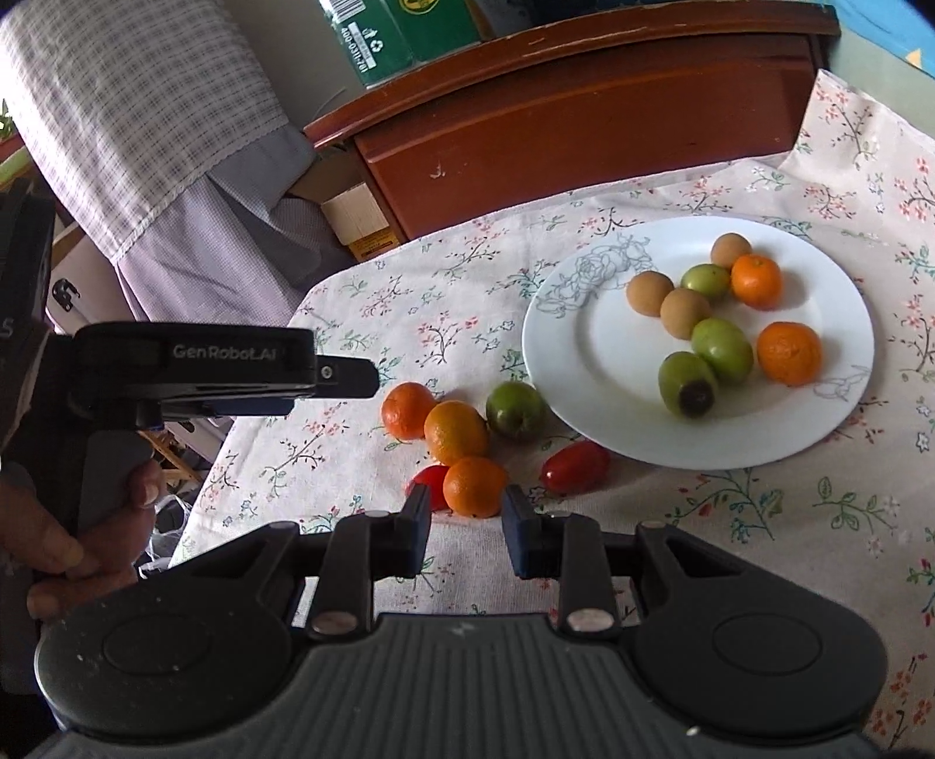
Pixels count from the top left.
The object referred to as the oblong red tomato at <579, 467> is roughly 0.032 m long.
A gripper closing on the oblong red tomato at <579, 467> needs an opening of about 0.022 m.
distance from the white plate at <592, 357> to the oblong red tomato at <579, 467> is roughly 0.076 m
